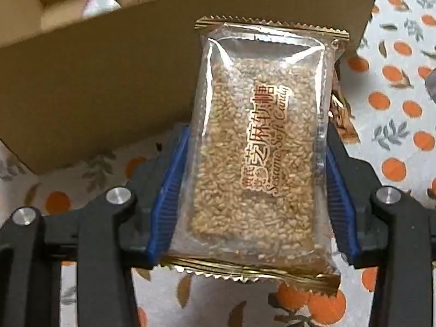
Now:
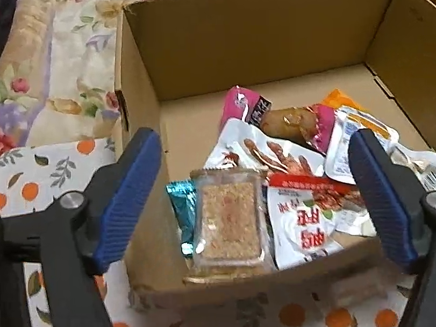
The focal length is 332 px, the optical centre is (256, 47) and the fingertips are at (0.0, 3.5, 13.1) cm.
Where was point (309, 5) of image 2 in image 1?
out of view
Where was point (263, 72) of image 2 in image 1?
out of view
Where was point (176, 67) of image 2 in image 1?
out of view
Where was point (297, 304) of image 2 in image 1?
[141, 157]
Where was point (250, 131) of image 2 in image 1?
[108, 4]
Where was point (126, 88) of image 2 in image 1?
out of view
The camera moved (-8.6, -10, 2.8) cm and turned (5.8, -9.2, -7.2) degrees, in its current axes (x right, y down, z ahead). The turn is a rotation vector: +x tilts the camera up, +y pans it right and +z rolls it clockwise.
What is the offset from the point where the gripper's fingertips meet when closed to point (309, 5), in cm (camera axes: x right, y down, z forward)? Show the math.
Match in image 1: out of view, so can't triangulate
Depth ≈ 33.8 cm
Right of the camera = (x − centre x) × depth / focal length = (309 − 256) × 33.8 / 332 = 5.4 cm
Down from the camera = (y − centre y) × depth / focal length = (5 − 47) × 33.8 / 332 = -4.3 cm
Offset = (right, down, depth) − fingertips = (5.4, -4.3, 33.8) − (0.0, 3.5, 13.1) = (5.4, -7.8, 20.7) cm
Between the fingers? no
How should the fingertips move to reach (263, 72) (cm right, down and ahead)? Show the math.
Match in image 1: out of view, so can't triangulate
Depth ≈ 37.0 cm
Right of the camera = (x − centre x) × depth / focal length = (263 − 256) × 37.0 / 332 = 0.8 cm
Down from the camera = (y − centre y) × depth / focal length = (72 − 47) × 37.0 / 332 = 2.8 cm
Offset = (right, down, depth) − fingertips = (0.8, 2.8, 37.0) − (0.0, 3.5, 13.1) = (0.8, -0.7, 23.9) cm
Between the fingers? no
